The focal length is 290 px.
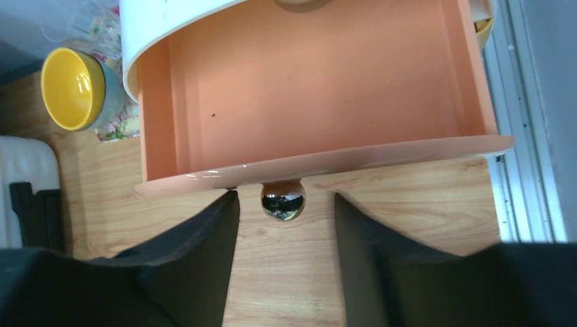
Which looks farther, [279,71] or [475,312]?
[279,71]

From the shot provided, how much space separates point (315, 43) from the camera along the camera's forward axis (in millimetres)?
174

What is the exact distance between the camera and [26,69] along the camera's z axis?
1.870 feet

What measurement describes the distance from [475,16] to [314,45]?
8.3 cm

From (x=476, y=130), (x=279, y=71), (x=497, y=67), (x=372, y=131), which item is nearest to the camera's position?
(x=476, y=130)

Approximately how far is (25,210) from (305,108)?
508 millimetres

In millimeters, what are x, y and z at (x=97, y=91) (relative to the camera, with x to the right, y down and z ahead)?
(-255, -95, 393)

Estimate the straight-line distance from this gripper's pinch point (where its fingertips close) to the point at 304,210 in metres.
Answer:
0.218

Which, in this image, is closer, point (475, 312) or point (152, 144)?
point (475, 312)

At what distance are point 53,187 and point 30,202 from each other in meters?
0.052

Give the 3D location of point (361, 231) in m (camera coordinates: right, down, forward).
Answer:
(0.023, 0.022, 0.090)

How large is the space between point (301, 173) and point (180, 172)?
0.125 metres

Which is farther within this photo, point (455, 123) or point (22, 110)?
point (22, 110)

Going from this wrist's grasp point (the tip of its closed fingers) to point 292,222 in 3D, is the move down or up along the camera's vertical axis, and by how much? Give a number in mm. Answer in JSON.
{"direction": "down", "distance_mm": 58}

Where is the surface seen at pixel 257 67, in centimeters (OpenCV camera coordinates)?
(-1.8, -6.1, 18.8)

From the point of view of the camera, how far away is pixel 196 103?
204 millimetres

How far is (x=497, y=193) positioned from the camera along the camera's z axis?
298 millimetres

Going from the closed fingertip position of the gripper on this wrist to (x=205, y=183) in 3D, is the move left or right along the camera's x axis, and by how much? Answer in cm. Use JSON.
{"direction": "left", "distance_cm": 2.6}

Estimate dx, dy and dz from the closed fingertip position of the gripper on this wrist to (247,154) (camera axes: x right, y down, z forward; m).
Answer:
(-0.019, -0.022, 0.038)

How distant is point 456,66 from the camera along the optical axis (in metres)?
0.145

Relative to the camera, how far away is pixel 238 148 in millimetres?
190

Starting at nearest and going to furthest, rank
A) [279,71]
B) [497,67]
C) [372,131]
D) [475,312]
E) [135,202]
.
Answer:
1. [475,312]
2. [372,131]
3. [279,71]
4. [497,67]
5. [135,202]

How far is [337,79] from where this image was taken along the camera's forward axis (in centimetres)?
16.8

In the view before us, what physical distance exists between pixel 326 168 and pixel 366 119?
7.0 cm

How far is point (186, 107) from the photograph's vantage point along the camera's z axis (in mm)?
207

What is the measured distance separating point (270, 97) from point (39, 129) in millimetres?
591

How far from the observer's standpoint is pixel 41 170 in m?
0.491
